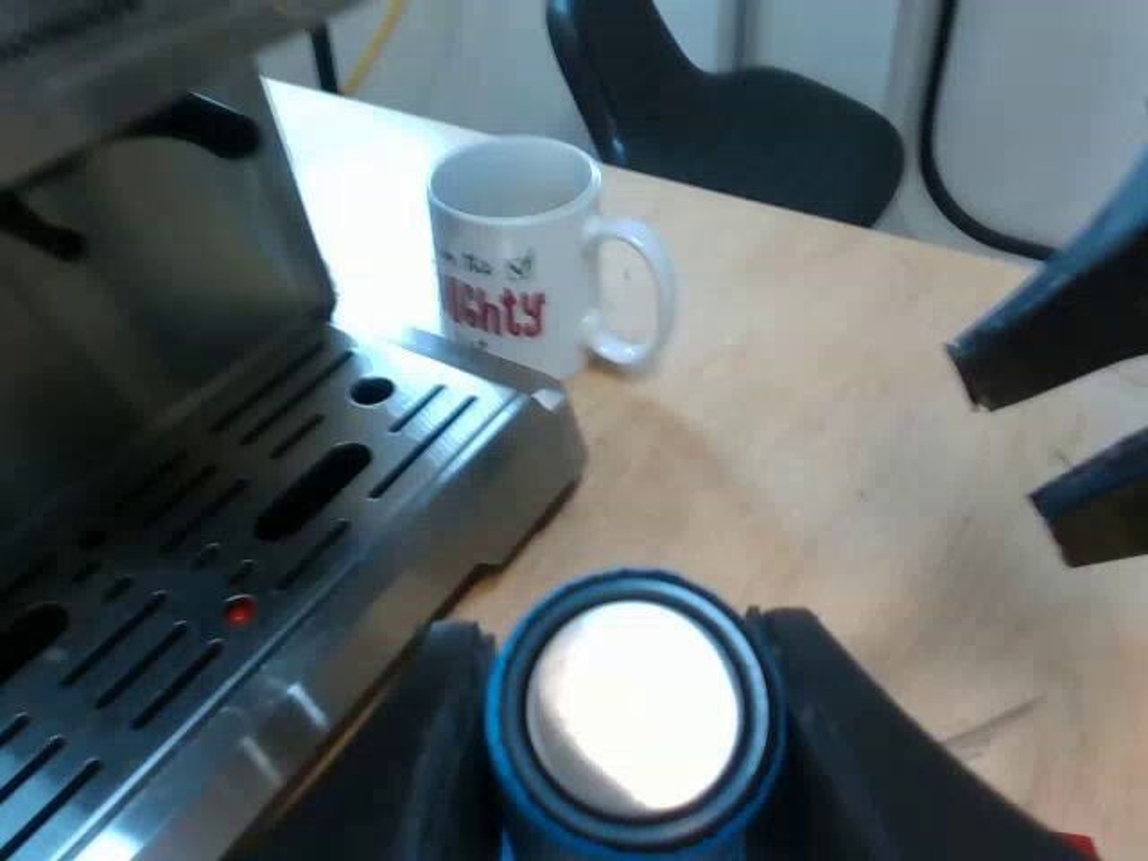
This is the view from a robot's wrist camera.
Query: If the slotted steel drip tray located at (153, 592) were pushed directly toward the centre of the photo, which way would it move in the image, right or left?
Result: Right
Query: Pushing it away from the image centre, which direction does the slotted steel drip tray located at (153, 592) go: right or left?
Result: Left
